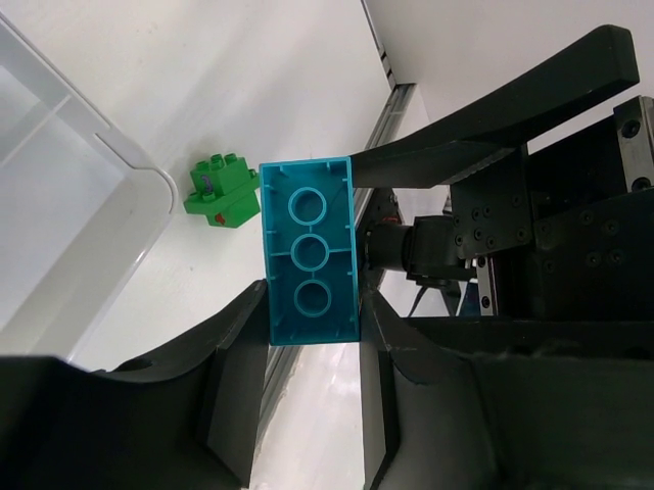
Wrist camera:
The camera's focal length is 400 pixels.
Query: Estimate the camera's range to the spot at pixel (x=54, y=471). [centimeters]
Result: It's about 4 centimeters away.
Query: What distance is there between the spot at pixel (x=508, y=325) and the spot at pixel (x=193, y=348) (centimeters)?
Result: Best guess: 11 centimeters.
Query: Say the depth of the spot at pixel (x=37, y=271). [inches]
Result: 9 inches from the camera.
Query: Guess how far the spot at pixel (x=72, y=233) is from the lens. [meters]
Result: Its depth is about 0.24 meters.
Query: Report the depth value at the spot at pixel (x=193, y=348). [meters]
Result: 0.09 meters from the camera.
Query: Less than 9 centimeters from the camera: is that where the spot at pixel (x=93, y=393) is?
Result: yes
